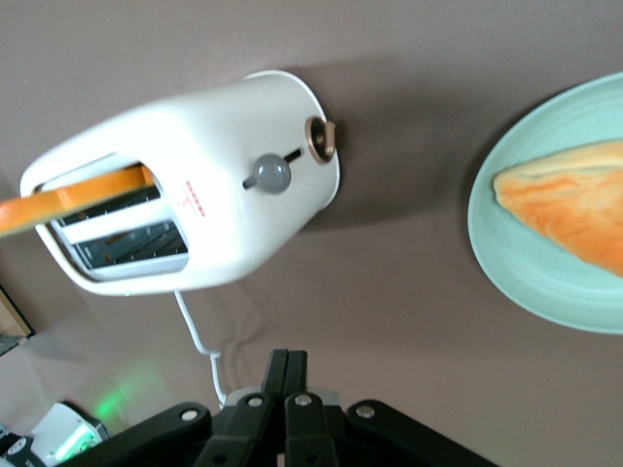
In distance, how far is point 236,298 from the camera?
49.6 cm

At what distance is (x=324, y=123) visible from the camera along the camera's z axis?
0.311m

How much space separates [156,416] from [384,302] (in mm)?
323

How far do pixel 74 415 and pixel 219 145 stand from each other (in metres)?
1.036

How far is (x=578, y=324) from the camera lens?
0.305m

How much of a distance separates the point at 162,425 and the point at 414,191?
11.16 inches

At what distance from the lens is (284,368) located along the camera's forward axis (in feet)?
0.439

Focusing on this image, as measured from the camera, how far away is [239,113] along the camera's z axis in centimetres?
23.7

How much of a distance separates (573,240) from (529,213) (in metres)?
0.034

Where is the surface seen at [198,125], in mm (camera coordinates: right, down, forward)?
(-67, -62, 213)

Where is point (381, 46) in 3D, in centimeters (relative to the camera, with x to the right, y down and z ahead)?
(5.1, -14.8, 29.3)

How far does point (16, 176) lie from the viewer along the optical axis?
0.577m

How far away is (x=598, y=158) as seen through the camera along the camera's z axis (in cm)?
24.9

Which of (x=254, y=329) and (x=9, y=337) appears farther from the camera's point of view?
(x=9, y=337)

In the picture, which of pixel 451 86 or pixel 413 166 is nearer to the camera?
pixel 451 86

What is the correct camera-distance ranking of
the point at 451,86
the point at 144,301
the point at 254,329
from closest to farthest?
the point at 451,86
the point at 254,329
the point at 144,301

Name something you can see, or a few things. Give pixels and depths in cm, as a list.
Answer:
- round grey button (270, 173): 21.4 cm
- toaster (214, 175): 21.5 cm
- brown dial (321, 138): 30.1 cm

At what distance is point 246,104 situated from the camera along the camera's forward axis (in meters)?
0.248
